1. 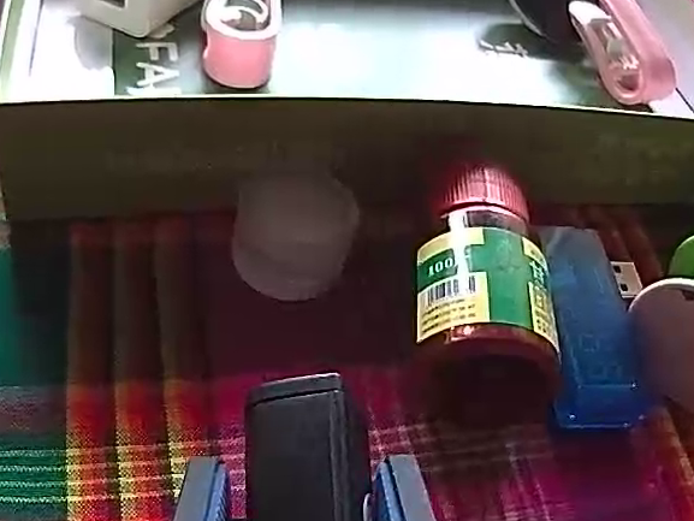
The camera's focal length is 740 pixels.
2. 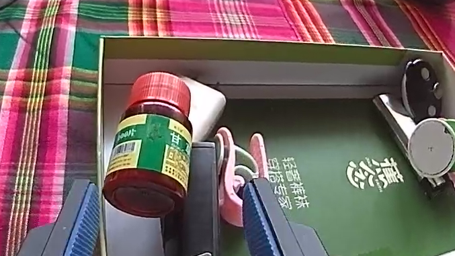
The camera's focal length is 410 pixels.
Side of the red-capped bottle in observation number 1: right.
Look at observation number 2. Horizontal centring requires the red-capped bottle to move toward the right.
